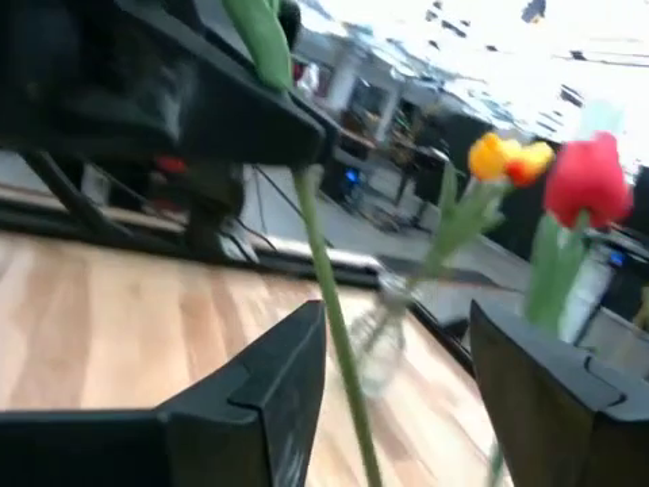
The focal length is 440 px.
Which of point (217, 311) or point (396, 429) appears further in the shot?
point (217, 311)

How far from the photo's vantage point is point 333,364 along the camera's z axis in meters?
0.545

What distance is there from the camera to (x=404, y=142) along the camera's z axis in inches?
207.96

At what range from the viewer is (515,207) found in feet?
18.552

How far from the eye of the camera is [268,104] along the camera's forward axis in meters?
0.113

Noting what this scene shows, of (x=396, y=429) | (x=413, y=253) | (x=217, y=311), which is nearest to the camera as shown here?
(x=396, y=429)

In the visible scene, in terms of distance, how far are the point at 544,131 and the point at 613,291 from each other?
229.8cm

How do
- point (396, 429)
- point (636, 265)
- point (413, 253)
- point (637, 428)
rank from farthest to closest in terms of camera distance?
point (413, 253)
point (636, 265)
point (396, 429)
point (637, 428)

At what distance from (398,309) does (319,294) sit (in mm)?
260

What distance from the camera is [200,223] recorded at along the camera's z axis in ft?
2.206

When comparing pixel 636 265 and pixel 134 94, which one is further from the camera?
pixel 636 265

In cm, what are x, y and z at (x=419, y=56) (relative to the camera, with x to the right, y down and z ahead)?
(112.5, -220.0, 506.7)

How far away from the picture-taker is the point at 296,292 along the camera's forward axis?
0.698 meters

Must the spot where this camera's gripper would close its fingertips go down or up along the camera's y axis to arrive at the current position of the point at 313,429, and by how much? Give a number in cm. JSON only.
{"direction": "down", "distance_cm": 1.9}

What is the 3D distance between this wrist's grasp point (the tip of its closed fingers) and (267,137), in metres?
0.058

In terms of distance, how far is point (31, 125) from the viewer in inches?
4.66

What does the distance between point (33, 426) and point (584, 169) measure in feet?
0.657

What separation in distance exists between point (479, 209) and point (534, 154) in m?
0.067

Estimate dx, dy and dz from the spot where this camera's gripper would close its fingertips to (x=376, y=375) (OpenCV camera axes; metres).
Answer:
(0.040, 0.129, 0.380)

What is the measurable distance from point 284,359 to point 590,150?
0.574 ft

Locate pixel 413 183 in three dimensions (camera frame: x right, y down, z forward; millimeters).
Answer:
(1115, -751, 5420)

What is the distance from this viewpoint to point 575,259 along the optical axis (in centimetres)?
17.0

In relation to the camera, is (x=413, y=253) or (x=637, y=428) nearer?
(x=637, y=428)

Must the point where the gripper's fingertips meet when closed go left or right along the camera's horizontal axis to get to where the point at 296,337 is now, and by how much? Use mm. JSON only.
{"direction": "left", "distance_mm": 24}

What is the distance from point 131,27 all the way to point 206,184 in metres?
0.533

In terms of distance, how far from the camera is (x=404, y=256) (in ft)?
14.013

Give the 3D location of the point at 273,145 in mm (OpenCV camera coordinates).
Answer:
(-13, -26, 117)
